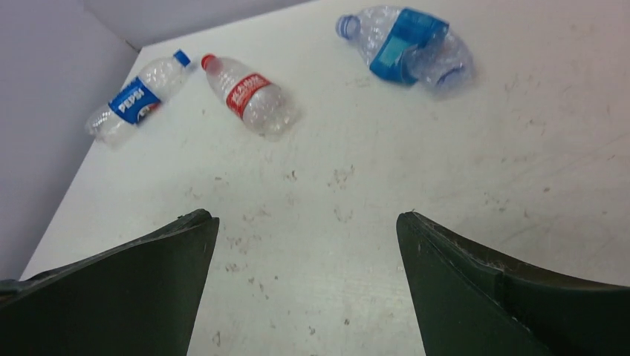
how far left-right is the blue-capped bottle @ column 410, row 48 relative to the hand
The left/right displacement of the blue-capped bottle @ column 410, row 48 relative to the tool tip is 120 mm right.
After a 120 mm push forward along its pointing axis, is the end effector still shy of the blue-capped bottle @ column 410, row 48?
Yes
